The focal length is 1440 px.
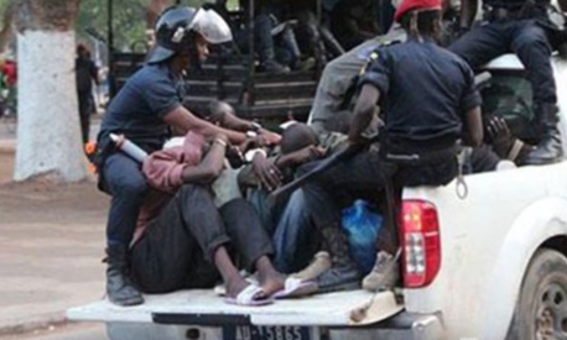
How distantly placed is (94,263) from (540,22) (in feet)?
18.3

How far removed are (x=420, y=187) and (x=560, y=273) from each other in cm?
107

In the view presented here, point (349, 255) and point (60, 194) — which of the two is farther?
point (60, 194)

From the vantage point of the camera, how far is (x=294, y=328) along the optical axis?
20.6 ft

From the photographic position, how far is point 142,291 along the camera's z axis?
22.8 ft

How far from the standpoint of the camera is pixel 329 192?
6.81 metres

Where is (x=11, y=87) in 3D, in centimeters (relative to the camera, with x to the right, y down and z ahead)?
(-692, -211, 3680)

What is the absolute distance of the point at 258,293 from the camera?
6452mm

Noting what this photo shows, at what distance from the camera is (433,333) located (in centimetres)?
623

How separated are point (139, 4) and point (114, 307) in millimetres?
69703

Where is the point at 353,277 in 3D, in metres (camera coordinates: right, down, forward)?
(0.32, 0.50, 6.63)

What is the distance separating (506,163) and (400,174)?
88 centimetres

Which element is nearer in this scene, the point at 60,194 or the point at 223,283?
the point at 223,283

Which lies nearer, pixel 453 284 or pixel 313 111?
pixel 453 284

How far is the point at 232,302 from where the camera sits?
6.49 meters

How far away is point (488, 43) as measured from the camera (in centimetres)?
794

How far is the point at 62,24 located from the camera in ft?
57.3

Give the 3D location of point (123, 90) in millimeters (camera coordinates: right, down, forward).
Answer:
(-810, -400, 7291)

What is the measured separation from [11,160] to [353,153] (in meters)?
17.1

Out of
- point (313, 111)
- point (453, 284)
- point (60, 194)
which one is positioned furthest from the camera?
point (60, 194)

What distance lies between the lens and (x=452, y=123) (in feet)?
22.0

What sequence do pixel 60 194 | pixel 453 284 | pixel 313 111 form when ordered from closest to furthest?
1. pixel 453 284
2. pixel 313 111
3. pixel 60 194

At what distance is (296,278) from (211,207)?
0.55 meters
